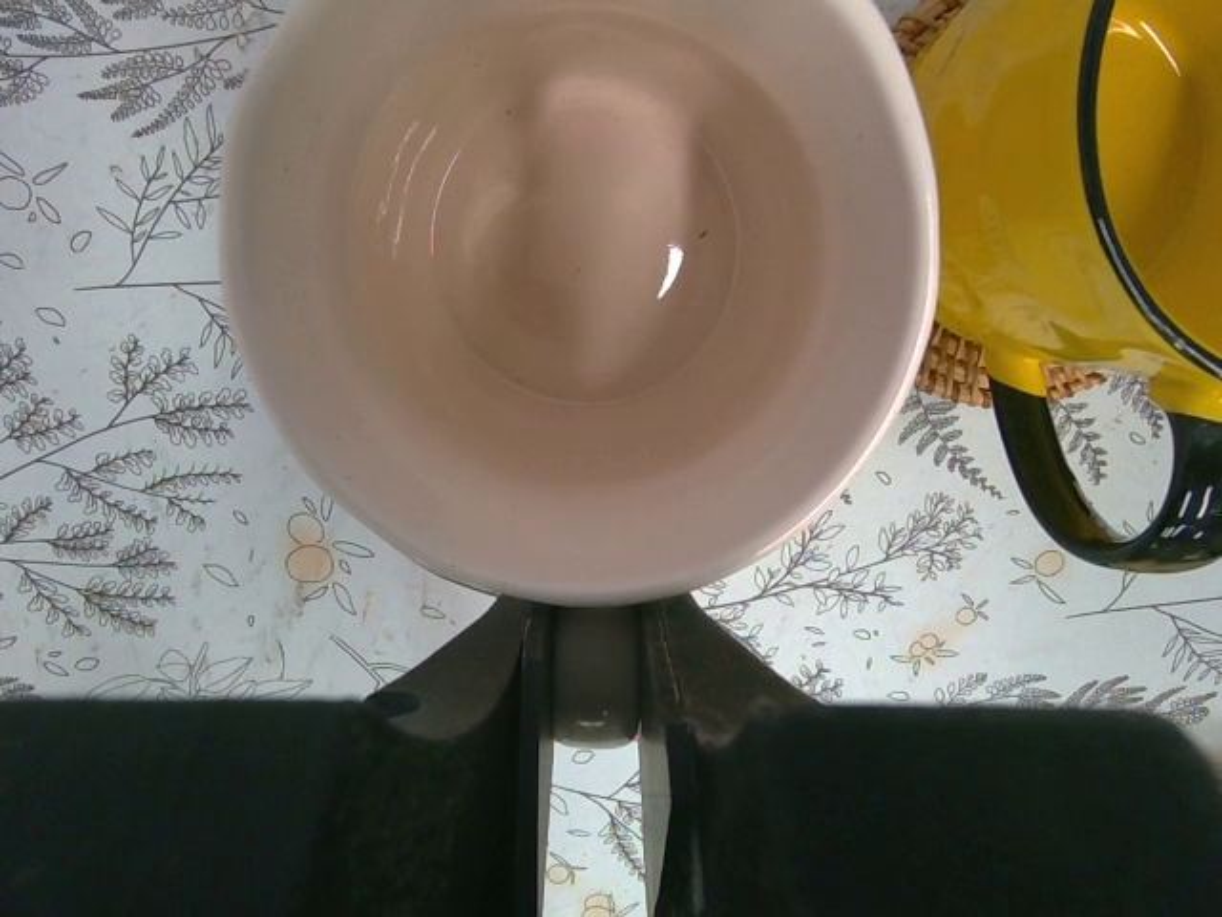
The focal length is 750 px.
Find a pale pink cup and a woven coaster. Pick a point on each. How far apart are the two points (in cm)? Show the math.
Pale pink cup: at (573, 287), depth ≈ 12.4 cm
Woven coaster: at (955, 367), depth ≈ 19.0 cm
Difference across the image ≈ 9.5 cm
Depth difference = 19.0 - 12.4 = 6.6 cm
Distance = sqrt(difference across the image^2 + depth difference^2) = sqrt(9.5^2 + 6.6^2) = 11.6 cm
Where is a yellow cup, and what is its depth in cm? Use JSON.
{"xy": [1070, 172], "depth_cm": 10.0}
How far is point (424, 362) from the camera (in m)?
0.113
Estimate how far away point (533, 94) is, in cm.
11.2
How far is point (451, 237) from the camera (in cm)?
11.9
